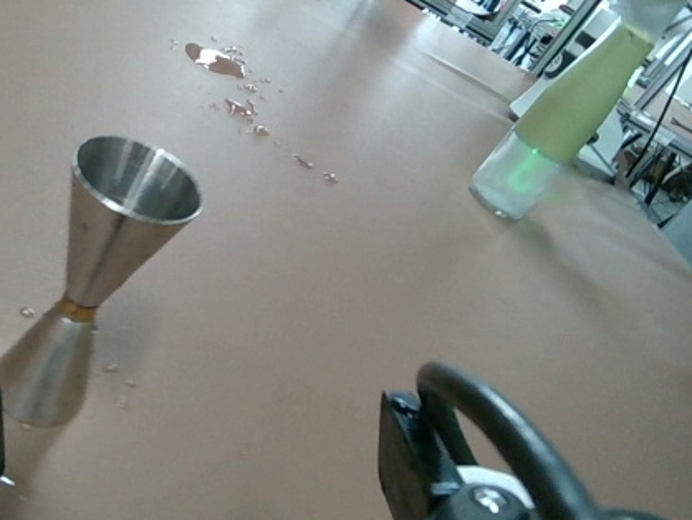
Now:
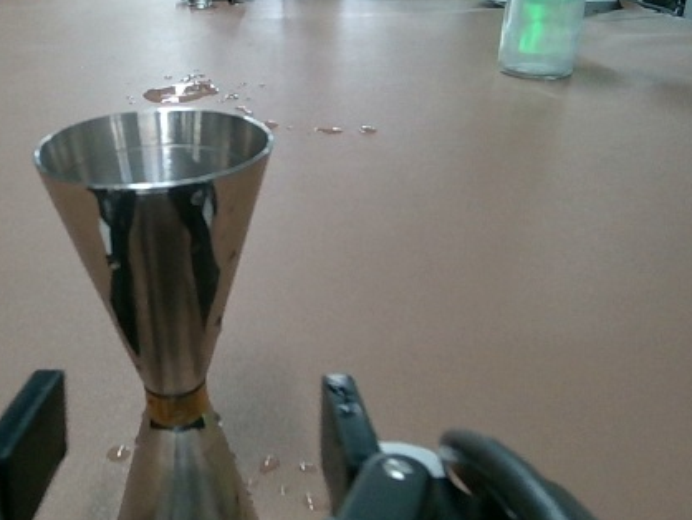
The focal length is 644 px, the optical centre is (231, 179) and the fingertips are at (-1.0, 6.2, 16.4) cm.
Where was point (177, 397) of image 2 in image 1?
[79, 306]
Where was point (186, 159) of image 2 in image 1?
[155, 186]
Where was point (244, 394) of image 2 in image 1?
[121, 321]
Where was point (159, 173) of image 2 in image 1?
[138, 186]
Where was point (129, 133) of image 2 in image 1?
[133, 153]
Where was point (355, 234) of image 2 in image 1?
[262, 255]
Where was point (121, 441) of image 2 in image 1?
[31, 306]
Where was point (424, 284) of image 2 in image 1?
[281, 316]
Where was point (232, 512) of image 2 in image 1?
[72, 382]
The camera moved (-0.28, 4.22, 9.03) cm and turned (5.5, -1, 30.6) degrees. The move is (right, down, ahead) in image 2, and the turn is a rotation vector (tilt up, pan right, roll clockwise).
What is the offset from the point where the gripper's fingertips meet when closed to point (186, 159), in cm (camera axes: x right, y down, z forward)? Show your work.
Match in image 1: (155, 186)
Lens distortion: small
Without the rotation = (155, 186) rotated by (-5.5, 1, -30.6) degrees = (196, 280)
Disparity in y = 280 − 159 = 121 px
Pixels from centre = 280 − 179 = 101 px
Depth = (focal length × move down − pixels from centre × move ahead) / disparity = (644 × 4.22 − 101 × 9.03) / 121 = (2717.68 − 912.03) / 121 = 1805.65 / 121 = 14.9 cm
Right of the camera = (x − centre x) × depth / focal length = (186 − 231) × 14.9 / 644 = -1.0 cm
Down from the camera = (y − centre y) × depth / focal length = (159 − 179) × 14.9 / 644 = -0.5 cm
Offset = (right, down, depth) − fingertips = (-1.0, -0.5, 14.9) − (-1.0, 6.2, 16.4) = (0.0, -6.7, -1.5) cm
Between the fingers? no
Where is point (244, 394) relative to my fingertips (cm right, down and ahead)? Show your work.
Match in image 1: (121, 321)
Lens distortion: small
Without the rotation = (121, 321) rotated by (-5.5, 1, -30.6) degrees = (235, 419)
Disparity in y = 419 − 394 = 25 px
Pixels from centre = 419 − 179 = 240 px
Depth = (focal length × move down − pixels from centre × move ahead) / disparity = (644 × 4.22 − 240 × 9.03) / 25 = (2717.68 − 2167.2) / 25 = 550.48 / 25 = 22.0 cm
Right of the camera = (x − centre x) × depth / focal length = (244 − 231) × 22.0 / 644 = 0.4 cm
Down from the camera = (y − centre y) × depth / focal length = (394 − 179) × 22.0 / 644 = 7.3 cm
Offset = (right, down, depth) − fingertips = (0.4, 7.3, 22.0) − (-1.0, 6.2, 16.4) = (1.4, 1.1, 5.6) cm
Between the fingers? no
